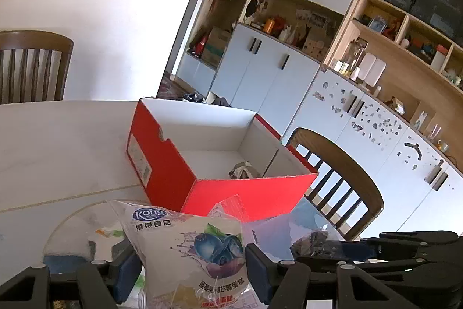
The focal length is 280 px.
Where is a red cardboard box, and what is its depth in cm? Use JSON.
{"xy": [172, 169], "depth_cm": 35.7}
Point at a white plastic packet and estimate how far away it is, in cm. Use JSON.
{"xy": [192, 257], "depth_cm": 12.8}
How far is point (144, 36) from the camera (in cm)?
117.8
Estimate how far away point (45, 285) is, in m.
0.08
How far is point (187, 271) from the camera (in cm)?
12.6
